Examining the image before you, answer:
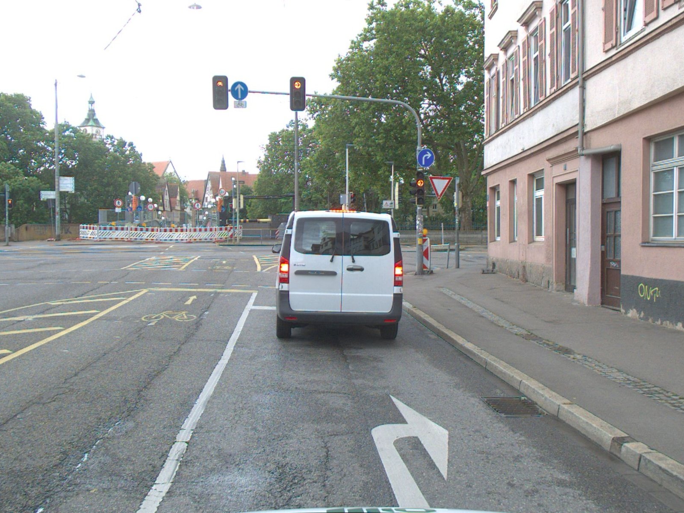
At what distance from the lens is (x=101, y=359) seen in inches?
342

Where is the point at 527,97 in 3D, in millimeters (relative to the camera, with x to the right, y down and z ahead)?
(5170, -4225, 19202)

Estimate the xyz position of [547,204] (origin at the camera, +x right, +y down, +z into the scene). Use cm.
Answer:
(524, -125, 1754)

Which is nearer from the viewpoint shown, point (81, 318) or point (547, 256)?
point (81, 318)

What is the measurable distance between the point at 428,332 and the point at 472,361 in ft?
7.51

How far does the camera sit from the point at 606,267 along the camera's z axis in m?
14.5

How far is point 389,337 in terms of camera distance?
34.4 ft

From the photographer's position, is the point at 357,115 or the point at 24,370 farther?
the point at 357,115

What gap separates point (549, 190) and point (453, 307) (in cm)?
514

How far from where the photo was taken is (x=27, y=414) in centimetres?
599

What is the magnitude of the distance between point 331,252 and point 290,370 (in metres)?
2.02

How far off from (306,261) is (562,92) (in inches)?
372

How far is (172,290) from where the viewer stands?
1725 centimetres

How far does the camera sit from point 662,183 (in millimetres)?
12162

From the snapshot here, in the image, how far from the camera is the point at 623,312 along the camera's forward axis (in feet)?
43.0

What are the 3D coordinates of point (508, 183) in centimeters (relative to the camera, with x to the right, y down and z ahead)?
(526, -219, 2170)

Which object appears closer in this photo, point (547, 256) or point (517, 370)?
point (517, 370)

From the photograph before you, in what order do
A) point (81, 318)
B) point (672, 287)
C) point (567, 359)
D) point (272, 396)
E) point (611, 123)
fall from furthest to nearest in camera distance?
point (611, 123), point (81, 318), point (672, 287), point (567, 359), point (272, 396)

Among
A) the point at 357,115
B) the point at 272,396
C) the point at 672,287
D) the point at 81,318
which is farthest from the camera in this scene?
the point at 357,115

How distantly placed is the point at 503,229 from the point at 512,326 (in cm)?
1107

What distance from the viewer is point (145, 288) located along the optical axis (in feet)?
57.2

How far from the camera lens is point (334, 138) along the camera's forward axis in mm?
50595

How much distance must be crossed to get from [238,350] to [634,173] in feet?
26.2
